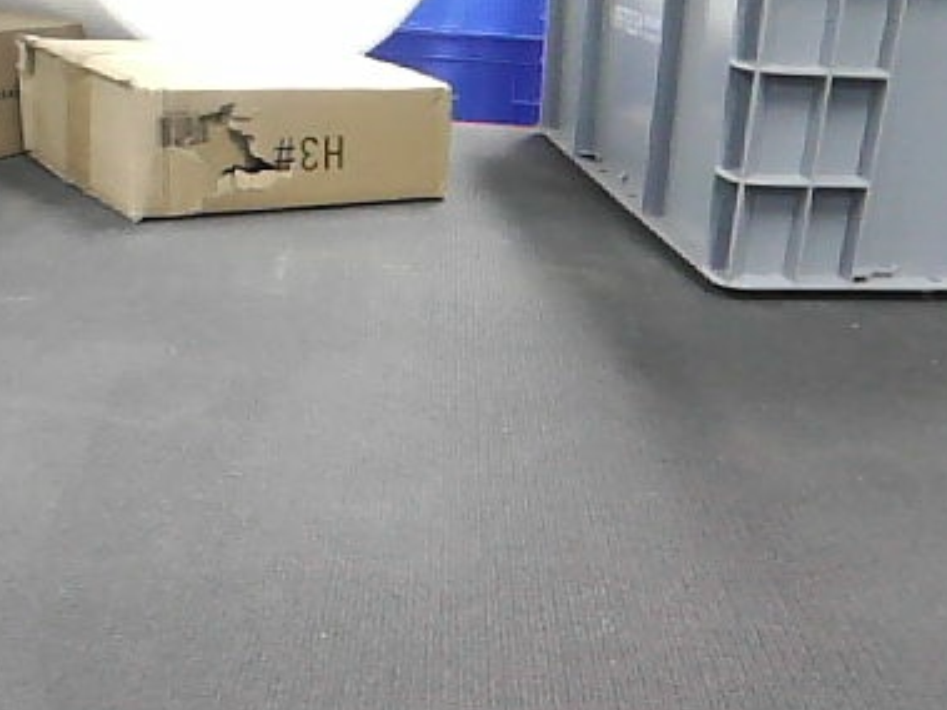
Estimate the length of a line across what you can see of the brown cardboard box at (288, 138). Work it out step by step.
Actual size ≈ 32.9 cm
Opposite edges: (25, 124), (449, 147)
Apparent size = √((449 − 25)² + (147 − 124)²) = 425 px
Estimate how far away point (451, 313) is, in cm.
70.6
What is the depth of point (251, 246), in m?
0.80
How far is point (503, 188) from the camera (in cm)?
100.4
